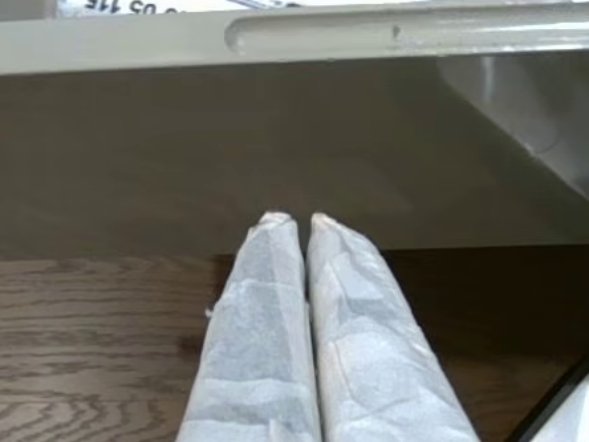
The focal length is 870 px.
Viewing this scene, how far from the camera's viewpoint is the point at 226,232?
16.84 inches

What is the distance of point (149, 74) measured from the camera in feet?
0.909

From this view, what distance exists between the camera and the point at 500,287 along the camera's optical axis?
88.1 centimetres

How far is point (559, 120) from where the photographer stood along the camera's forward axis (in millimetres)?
320

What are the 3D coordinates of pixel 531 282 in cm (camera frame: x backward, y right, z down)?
(-88.2, 23.3, 6.3)

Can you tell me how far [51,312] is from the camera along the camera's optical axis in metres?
0.872

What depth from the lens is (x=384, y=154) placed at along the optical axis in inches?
13.48

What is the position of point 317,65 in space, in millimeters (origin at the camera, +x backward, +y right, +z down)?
(-277, 7, -48)

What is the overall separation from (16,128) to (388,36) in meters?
0.134

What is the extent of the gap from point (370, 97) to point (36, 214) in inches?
7.04

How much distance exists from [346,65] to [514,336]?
64.1 cm

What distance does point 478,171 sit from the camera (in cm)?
36.3

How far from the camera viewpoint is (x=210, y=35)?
0.893 feet

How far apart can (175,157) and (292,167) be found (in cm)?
4.8

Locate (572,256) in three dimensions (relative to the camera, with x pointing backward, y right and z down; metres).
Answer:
(-0.891, 0.275, 0.038)

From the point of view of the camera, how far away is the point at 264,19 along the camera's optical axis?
27.7cm
